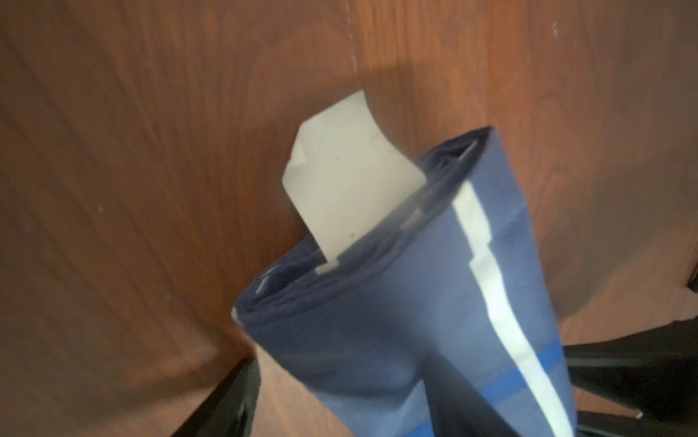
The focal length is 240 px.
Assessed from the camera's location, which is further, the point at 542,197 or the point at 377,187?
the point at 542,197

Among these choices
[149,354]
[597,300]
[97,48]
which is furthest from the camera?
[597,300]

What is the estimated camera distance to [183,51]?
6.8cm

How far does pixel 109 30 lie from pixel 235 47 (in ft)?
0.095

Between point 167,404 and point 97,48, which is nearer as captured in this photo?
point 97,48

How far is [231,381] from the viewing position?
0.073 m

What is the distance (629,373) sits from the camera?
0.131m

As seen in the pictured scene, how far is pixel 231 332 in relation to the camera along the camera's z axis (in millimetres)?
92

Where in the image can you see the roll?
(397, 302)

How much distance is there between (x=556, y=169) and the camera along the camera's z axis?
142mm

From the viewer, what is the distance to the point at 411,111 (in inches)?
3.87

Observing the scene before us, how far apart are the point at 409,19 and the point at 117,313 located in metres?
0.136

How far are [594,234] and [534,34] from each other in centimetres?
14.4

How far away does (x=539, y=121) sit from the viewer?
12.8 cm

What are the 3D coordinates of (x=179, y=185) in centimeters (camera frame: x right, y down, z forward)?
(-5.1, -1.0, 7.5)

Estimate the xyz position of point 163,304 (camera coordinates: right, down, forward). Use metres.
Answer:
(-0.061, 0.026, 0.081)

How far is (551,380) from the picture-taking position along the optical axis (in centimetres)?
10.6

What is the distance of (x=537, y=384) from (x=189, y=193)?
0.151 meters
